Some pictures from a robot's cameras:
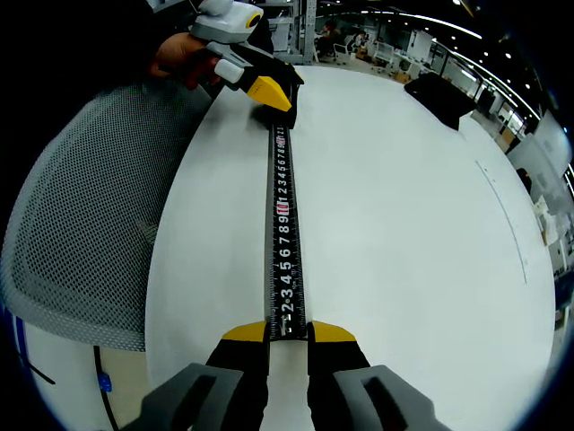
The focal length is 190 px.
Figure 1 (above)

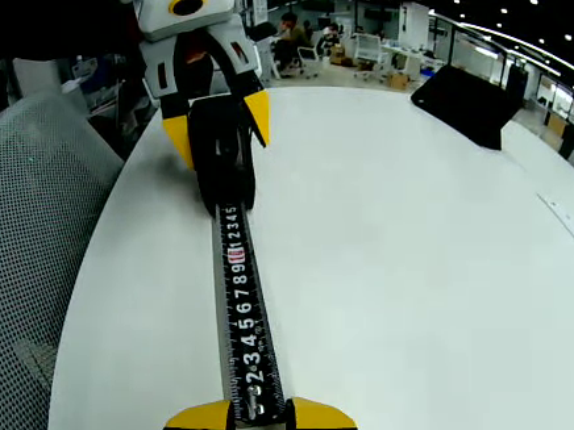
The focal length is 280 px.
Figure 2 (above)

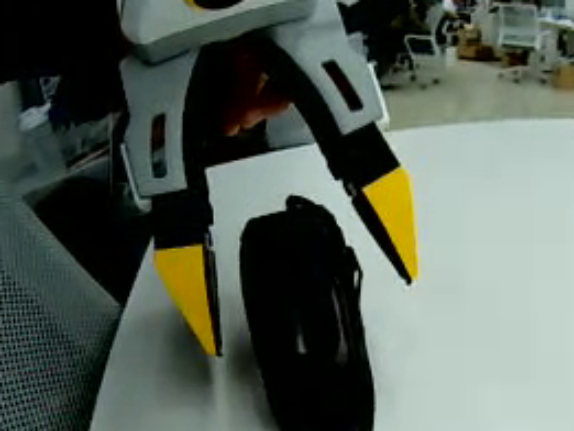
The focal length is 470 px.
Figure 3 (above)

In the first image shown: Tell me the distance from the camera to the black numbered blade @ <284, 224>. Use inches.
6.1 inches

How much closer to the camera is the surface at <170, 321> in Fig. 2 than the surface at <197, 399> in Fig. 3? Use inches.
3.2 inches

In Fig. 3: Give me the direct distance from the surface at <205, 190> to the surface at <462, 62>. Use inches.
171.3 inches

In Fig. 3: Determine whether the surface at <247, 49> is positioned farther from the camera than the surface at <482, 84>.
no

